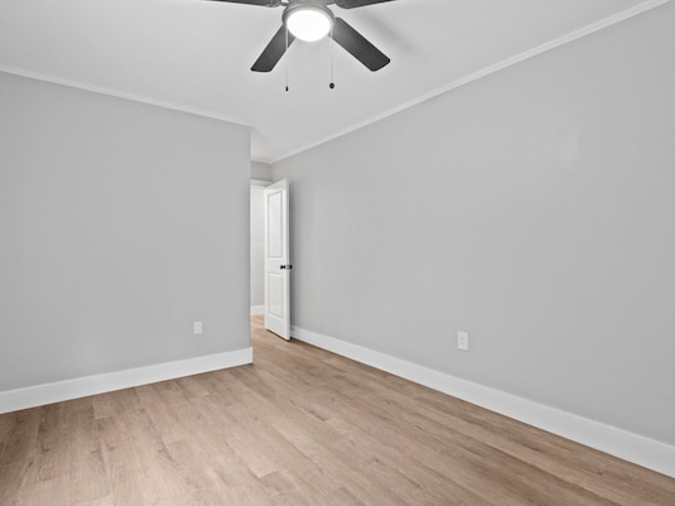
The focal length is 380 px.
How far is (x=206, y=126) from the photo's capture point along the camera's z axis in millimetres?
3687

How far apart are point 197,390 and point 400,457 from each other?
1833 mm

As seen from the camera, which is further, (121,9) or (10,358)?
(10,358)

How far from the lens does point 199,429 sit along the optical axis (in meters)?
2.47

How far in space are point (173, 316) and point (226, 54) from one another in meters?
2.25

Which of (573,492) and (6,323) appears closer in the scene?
(573,492)

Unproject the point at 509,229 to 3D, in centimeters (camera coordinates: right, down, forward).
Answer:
(120, -17, 260)

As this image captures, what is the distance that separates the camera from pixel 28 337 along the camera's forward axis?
2.88 metres

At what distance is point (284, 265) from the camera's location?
4.83 meters

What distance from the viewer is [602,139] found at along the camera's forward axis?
2.13m

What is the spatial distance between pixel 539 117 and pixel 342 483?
2.47m

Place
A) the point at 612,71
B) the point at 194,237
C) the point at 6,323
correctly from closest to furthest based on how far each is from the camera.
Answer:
the point at 612,71
the point at 6,323
the point at 194,237

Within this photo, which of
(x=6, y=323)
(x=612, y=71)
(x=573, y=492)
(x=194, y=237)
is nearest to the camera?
(x=573, y=492)

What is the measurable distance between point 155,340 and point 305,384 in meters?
1.39

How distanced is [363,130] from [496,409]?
2779mm

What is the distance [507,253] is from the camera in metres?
2.61

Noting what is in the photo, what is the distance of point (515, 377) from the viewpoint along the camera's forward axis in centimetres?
257

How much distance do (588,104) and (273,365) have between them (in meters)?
3.33

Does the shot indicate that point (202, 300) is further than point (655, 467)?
Yes

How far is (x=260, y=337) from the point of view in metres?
5.01

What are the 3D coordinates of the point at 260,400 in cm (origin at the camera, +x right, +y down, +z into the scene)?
(-58, 112, 293)

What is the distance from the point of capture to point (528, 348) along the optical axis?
2498 millimetres

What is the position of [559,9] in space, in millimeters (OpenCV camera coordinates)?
(1230, -1348, 2041)
